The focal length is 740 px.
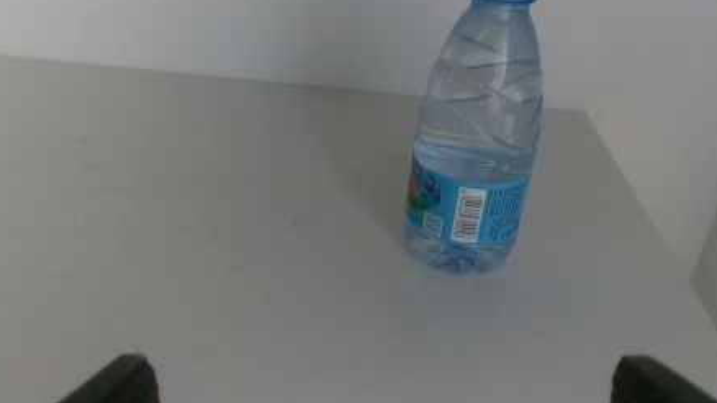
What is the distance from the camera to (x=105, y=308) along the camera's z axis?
369mm

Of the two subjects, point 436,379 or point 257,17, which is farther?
point 257,17

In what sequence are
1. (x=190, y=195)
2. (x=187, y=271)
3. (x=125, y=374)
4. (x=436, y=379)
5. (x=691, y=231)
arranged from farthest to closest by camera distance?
(x=691, y=231) > (x=190, y=195) > (x=187, y=271) > (x=436, y=379) > (x=125, y=374)

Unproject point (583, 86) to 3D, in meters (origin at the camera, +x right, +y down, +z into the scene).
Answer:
(0.191, -0.098, 0.634)

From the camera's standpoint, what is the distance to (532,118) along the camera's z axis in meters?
0.386

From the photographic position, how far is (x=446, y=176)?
0.390 metres

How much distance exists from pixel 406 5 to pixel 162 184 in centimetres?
25.5

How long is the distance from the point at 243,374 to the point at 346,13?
356 mm

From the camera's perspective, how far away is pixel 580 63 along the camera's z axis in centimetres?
62.4

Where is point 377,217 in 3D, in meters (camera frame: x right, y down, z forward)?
(0.012, 0.010, 0.468)

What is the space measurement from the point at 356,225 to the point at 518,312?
115 mm

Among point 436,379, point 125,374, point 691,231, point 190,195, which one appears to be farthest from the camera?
point 691,231

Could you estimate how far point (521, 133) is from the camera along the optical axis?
38.3 cm

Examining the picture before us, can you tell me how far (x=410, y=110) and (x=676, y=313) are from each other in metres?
0.279

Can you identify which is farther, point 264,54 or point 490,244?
point 264,54

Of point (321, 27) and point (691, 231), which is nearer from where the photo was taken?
point (321, 27)

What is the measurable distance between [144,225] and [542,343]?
23.4cm

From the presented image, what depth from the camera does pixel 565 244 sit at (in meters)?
0.461

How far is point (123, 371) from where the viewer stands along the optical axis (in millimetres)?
105

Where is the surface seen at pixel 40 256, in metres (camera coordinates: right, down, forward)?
(-0.172, 0.030, 0.399)

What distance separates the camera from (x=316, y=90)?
2.072ft

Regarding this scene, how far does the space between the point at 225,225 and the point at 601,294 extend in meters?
0.222

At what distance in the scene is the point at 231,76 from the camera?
63.6 centimetres
